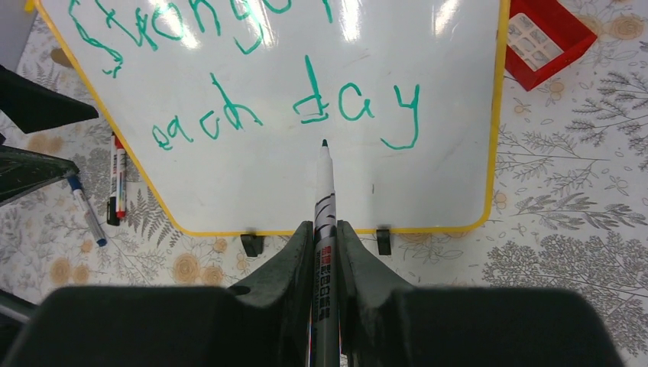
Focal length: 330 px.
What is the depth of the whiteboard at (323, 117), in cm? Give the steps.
True span: about 35.1 cm
Endpoints: (108, 117), (497, 117)
Span in pixels = 497 - 108 = 389 px
Depth = focal length * true span / span in pixels = 330 * 35.1 / 389 = 29.8 cm
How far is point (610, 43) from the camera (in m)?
0.33
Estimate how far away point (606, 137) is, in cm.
32.0
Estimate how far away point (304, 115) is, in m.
0.28
